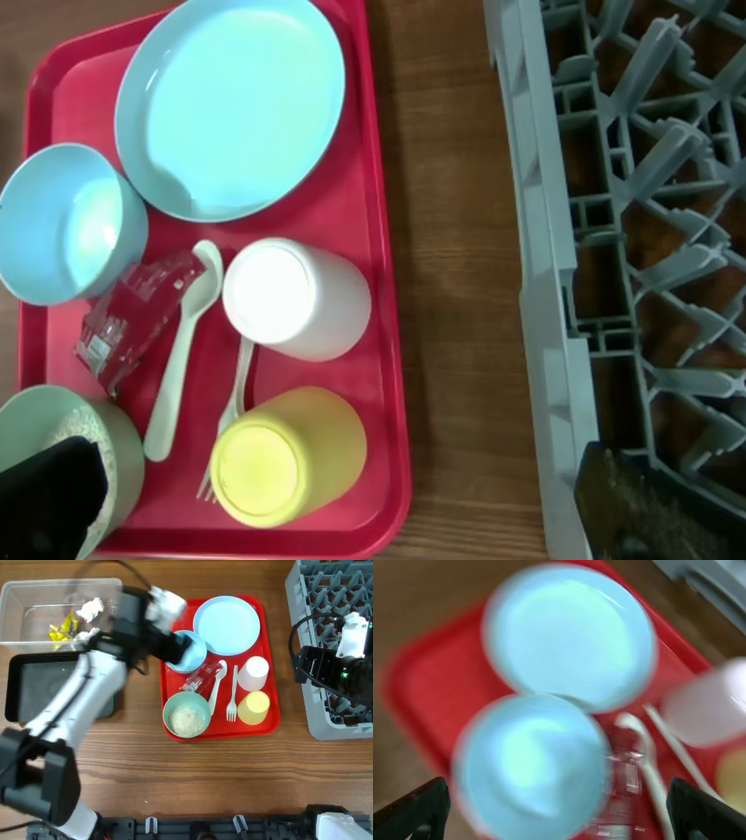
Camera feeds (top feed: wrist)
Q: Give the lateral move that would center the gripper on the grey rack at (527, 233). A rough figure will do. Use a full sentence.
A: The off-center distance of the grey rack at (527, 233) from the gripper centerline is 10 cm to the right.
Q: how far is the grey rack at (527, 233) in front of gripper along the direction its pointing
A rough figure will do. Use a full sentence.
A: Along the tool axis, the grey rack at (527, 233) sits beyond the tool tip by 19 cm.
